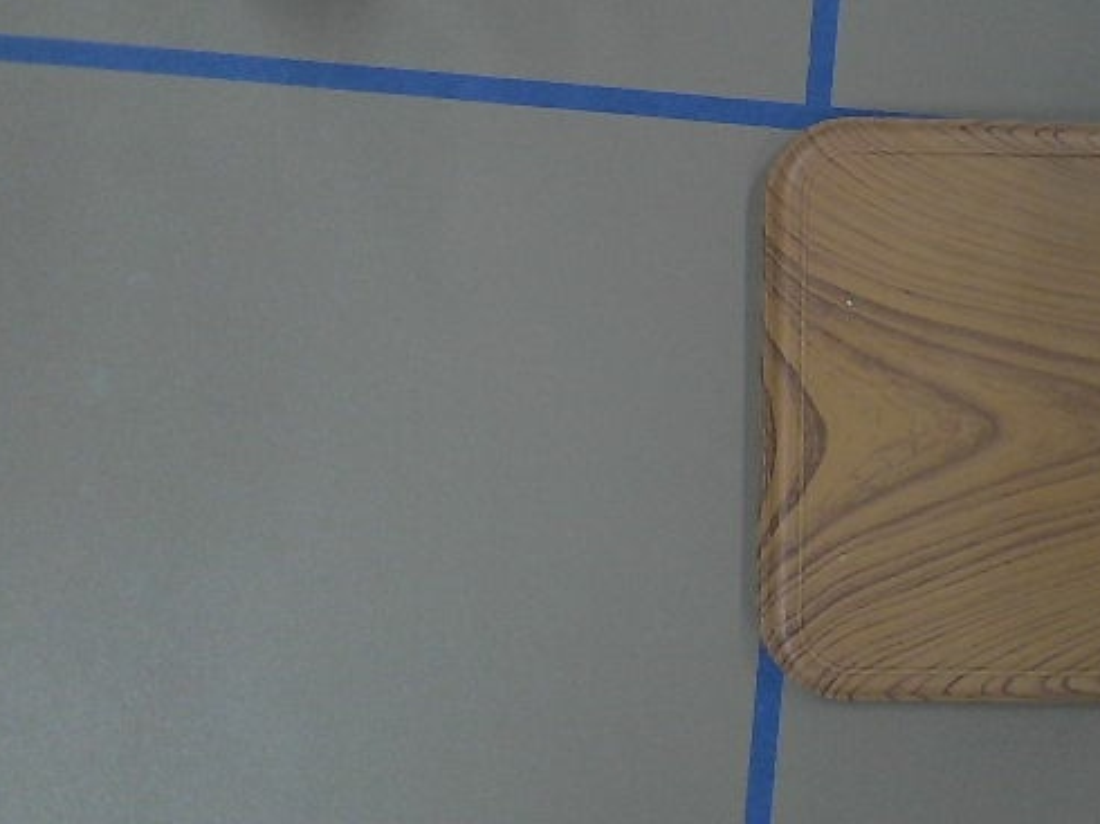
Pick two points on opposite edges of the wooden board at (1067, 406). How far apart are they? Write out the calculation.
True size ≈ 21.1 cm
Opposite edges: (1067, 126), (1067, 697)
Size in pixels = 697 - 126 = 571 px
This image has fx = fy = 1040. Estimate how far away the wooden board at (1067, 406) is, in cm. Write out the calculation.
Depth = focal length · true size / size in pixels = 1040 · 21.1 / 571 = 38.4 cm
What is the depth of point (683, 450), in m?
0.397
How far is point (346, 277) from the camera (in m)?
0.397
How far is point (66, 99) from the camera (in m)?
0.396
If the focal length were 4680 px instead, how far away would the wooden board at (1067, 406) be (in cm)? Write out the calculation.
Depth = focal length · true size / size in pixels = 4680 · 21.1 / 571 = 172.9 cm
